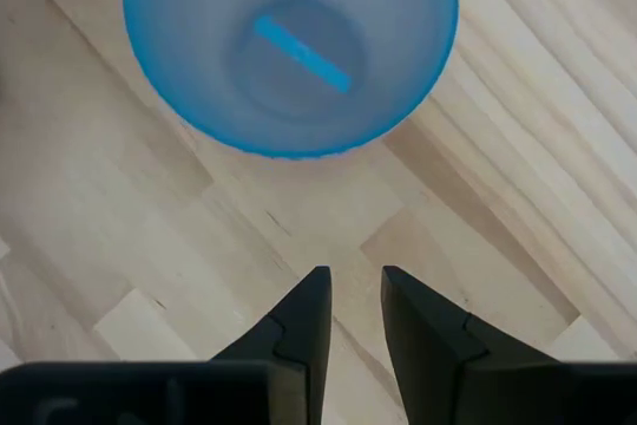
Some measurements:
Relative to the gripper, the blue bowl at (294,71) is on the left.
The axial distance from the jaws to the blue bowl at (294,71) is 0.183 m.
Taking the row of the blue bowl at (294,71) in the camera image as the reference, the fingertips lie below it.
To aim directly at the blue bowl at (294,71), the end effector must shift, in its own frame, up.
